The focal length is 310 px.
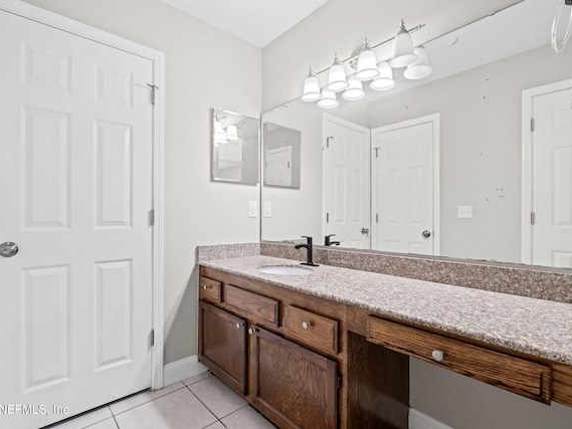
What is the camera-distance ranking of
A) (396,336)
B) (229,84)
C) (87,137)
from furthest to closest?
(229,84)
(87,137)
(396,336)

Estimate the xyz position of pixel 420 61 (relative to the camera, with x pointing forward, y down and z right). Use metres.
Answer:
(1.55, -0.76, 0.67)

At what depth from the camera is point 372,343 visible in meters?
1.19

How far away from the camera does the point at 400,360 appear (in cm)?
147

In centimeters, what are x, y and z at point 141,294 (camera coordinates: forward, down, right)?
(186, 49, -88)

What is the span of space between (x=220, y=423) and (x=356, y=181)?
59.7 inches

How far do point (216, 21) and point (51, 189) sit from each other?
152 cm

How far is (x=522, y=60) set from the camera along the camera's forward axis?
1260 millimetres

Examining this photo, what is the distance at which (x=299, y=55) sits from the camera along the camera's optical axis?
2188mm

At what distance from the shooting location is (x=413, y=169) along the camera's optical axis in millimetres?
1586

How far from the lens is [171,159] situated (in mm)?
1986

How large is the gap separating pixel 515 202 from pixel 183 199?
1.78 metres

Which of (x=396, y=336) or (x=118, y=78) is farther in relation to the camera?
(x=118, y=78)

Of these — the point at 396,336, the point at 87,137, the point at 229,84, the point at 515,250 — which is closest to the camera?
the point at 396,336

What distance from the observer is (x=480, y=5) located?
54.2 inches

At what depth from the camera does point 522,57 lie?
126 centimetres

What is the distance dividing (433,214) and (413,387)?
85 centimetres

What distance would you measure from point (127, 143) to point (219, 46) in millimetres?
1010

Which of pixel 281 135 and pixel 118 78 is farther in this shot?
pixel 281 135

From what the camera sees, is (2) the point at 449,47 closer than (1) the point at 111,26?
Yes

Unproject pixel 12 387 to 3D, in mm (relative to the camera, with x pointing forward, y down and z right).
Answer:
(1446, 825, -1305)

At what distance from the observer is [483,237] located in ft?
4.47

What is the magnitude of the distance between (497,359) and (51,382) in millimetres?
1954
